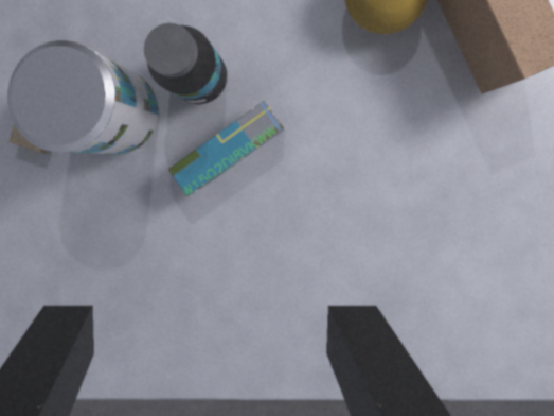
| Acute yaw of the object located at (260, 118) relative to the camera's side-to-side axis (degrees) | 35 |
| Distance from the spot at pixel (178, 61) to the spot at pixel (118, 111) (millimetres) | 48 |
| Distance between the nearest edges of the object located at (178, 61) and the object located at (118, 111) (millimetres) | 15 |
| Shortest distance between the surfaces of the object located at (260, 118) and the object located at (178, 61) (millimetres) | 26 |
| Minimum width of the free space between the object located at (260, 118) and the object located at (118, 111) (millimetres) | 31 |
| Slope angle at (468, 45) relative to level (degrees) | 90 |
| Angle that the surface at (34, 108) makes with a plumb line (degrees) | 90 |
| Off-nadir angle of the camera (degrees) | 5 |
